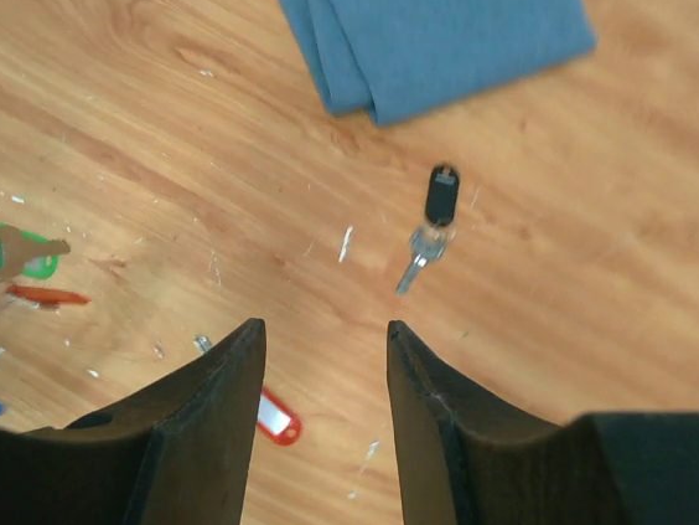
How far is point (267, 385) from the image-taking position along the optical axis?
0.323m

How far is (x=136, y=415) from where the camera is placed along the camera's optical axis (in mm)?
76

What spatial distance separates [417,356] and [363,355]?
227mm

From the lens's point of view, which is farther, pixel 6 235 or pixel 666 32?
pixel 666 32

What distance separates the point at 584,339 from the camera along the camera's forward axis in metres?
0.357

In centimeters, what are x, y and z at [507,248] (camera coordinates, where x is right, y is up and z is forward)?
(11.6, 1.0, 35.6)

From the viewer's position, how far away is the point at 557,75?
14.84 inches

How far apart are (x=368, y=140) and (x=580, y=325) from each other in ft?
0.682

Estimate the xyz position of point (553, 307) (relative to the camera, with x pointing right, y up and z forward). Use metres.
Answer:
(0.151, -0.033, 0.356)

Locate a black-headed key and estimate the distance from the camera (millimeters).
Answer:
(440, 199), 350 millimeters

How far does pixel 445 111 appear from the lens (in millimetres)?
361

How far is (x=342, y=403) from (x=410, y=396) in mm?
241

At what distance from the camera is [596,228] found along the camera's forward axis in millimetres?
368

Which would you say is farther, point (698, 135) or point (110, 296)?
point (698, 135)

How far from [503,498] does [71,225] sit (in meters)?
0.338

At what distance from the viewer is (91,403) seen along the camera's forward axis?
1.009ft

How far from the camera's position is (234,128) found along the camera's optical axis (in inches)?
13.38
